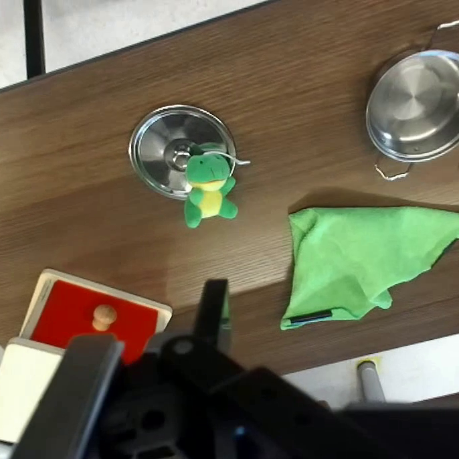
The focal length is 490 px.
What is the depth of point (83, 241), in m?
0.51
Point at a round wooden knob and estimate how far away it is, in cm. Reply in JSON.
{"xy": [104, 312], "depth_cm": 51.0}
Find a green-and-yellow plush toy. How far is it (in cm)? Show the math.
Pixel: (209, 168)
Edge pixels: (206, 152), (211, 216)
Size in pixels = √((211 − 206)² + (216 − 152)²) = 64 px
Real size ≈ 5.8 cm
Distance = focal length × real size / size in pixels = 490 × 5.8 / 64 = 44.4 cm
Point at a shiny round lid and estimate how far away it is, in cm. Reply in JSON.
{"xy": [178, 128], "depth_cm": 43.6}
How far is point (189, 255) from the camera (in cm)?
52.2
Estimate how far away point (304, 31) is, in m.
0.40
